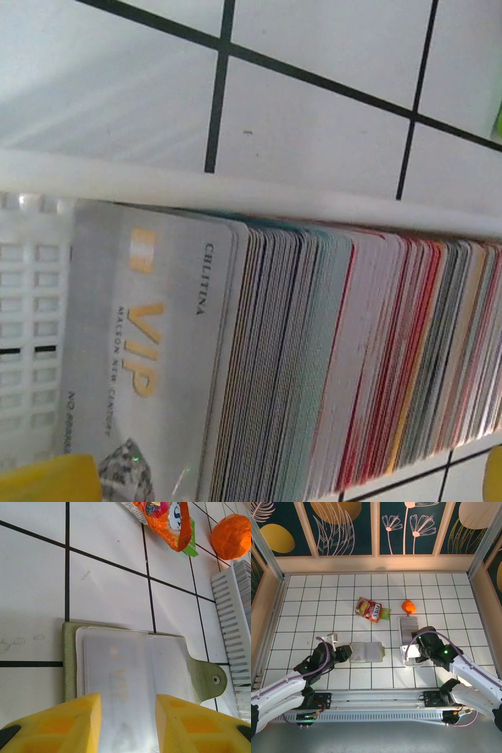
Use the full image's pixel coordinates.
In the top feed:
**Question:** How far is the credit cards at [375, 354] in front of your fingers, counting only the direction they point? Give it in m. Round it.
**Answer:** 0.06 metres

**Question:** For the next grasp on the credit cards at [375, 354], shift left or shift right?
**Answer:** right

